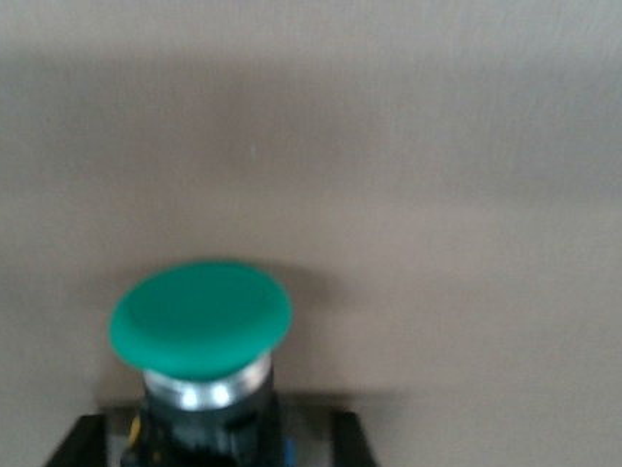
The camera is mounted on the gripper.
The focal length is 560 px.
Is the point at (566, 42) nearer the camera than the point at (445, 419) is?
Yes.

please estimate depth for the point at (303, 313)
0.141 m.

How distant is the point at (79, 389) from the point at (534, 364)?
0.119 m.

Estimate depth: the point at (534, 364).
0.151 m.

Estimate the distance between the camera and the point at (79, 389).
0.144 m.

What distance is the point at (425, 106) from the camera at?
0.124 m.

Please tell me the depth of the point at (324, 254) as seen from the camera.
0.135 m.

